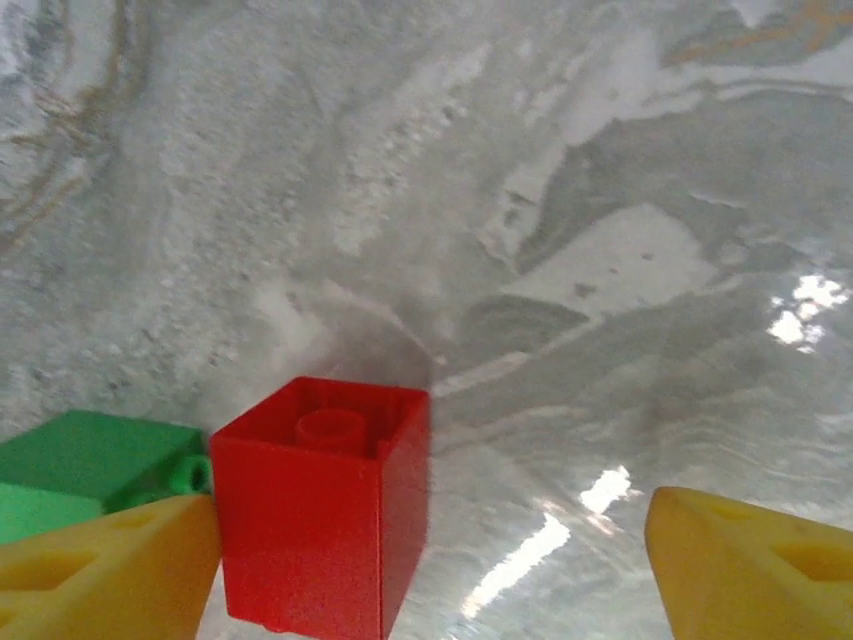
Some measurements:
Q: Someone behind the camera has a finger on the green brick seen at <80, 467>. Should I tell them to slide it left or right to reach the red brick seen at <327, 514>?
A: Right.
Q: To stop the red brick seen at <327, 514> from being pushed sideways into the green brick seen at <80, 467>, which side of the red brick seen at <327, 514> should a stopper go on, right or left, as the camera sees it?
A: Left.
